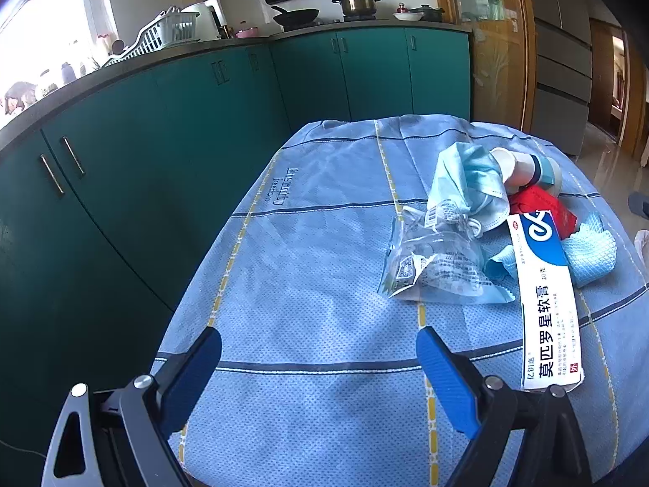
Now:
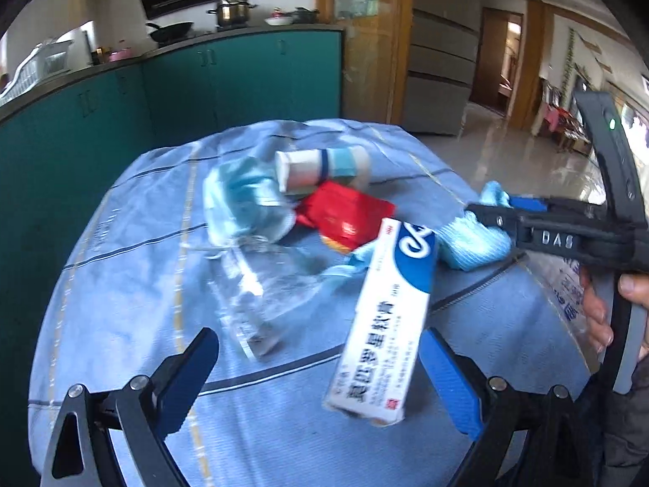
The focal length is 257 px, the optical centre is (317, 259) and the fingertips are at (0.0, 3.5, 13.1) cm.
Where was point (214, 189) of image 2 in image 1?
[450, 166]
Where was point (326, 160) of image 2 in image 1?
[536, 164]
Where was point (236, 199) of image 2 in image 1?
[466, 181]
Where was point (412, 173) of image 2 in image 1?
[574, 192]
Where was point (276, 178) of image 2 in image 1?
[500, 172]
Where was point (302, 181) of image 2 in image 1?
[521, 180]
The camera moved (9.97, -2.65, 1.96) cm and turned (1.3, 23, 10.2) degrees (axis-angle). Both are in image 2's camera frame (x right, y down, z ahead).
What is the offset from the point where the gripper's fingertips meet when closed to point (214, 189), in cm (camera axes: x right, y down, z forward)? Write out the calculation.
Match in image 1: (450, 166)
Lens distortion: too large to triangulate
Estimated depth: about 18.4 cm
Right of the camera: about -8.1 cm
Down from the camera: about -5.4 cm
Offset = (right, down, depth) - fingertips = (-8.1, -5.4, 18.4) - (0.0, 3.5, 13.1) = (-8.1, -8.9, 5.3) cm
Between the fingers? no
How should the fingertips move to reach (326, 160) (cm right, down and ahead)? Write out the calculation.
Match in image 1: (536, 164)
Lens distortion: too large to triangulate
Estimated depth: about 20.7 cm
Right of the camera: about 0.8 cm
Down from the camera: about -8.4 cm
Offset = (right, down, depth) - fingertips = (0.8, -8.4, 20.7) - (0.0, 3.5, 13.1) = (0.8, -11.9, 7.6) cm
Between the fingers? no
